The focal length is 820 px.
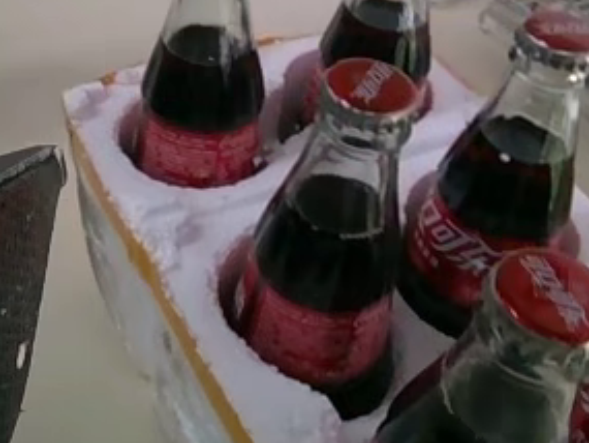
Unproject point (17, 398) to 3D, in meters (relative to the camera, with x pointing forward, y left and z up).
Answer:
(0.086, 0.029, -0.019)

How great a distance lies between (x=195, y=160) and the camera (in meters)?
0.309

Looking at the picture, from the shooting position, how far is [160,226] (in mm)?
286

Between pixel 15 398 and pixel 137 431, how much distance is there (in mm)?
276

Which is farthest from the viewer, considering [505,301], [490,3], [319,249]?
[490,3]

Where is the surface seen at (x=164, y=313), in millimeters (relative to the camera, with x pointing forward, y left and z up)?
(283, 45, -31)

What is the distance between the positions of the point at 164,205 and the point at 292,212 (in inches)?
2.55

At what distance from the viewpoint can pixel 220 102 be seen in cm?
30.0

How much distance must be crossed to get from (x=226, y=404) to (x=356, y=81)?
10.6cm

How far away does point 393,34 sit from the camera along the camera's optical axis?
0.333 meters

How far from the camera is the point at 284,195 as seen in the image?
0.251 m

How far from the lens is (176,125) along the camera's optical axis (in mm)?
303

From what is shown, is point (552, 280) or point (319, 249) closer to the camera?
point (552, 280)

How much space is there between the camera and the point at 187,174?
31.3 cm

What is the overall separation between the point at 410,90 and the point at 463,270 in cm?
9.0

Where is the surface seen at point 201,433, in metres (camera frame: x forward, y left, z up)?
(0.289, 0.032, -0.073)

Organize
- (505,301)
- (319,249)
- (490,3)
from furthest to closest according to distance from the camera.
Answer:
(490,3), (319,249), (505,301)

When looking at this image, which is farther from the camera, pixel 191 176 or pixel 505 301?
pixel 191 176

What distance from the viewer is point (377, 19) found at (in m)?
0.330

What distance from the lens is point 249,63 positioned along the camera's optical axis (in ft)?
0.996

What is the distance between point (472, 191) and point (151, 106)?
12.1cm
